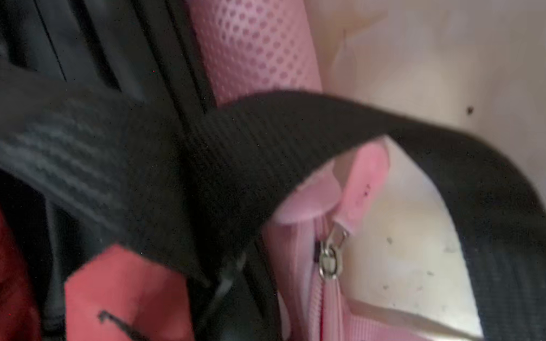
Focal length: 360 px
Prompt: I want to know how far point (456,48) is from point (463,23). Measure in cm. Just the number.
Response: 0.7

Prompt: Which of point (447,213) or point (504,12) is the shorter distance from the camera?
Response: point (504,12)

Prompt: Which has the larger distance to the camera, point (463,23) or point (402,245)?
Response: point (402,245)

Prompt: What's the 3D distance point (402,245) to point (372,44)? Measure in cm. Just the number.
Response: 6.8

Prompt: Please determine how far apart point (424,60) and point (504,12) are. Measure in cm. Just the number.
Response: 2.3

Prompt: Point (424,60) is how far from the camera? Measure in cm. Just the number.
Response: 12.1

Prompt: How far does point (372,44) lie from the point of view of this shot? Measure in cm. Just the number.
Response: 13.0

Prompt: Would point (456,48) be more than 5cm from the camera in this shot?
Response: yep

